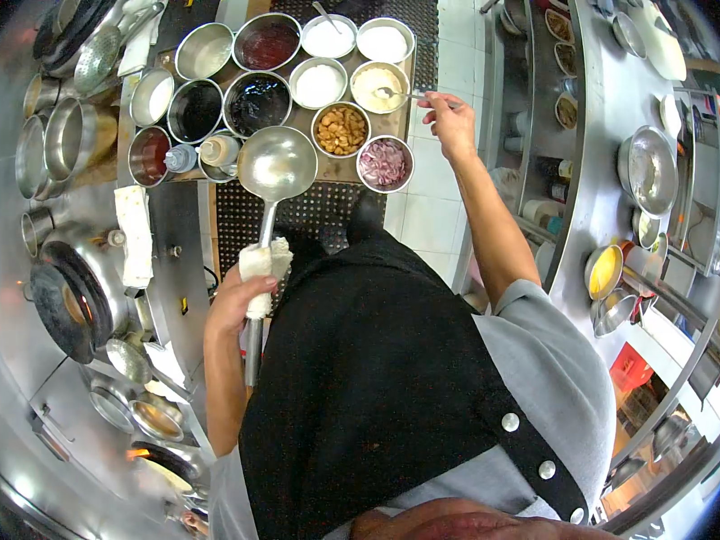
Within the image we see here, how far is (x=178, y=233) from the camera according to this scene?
0.84 metres

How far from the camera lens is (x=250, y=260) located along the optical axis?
0.38 m

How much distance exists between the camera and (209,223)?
1.43 m

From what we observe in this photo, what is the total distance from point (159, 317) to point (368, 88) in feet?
3.01

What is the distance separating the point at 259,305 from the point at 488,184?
398mm

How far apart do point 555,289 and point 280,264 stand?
72.8 centimetres

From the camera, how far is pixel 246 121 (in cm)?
50.2

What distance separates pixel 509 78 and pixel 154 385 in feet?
6.78

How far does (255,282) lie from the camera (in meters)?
0.37

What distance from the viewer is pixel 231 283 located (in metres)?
0.38

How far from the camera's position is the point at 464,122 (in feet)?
1.27

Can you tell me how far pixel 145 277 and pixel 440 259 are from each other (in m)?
1.46

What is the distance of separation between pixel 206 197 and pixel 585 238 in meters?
1.75

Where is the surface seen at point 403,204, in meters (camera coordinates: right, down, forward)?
(0.235, -0.350, 1.449)

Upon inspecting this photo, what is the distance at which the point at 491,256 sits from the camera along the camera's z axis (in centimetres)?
40.3

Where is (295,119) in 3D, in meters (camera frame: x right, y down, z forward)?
(-0.148, -0.349, 0.564)

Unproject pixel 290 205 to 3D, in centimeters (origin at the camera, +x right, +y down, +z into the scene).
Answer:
(-36.1, -34.1, 140.2)

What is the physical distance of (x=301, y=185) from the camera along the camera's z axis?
43.7 centimetres
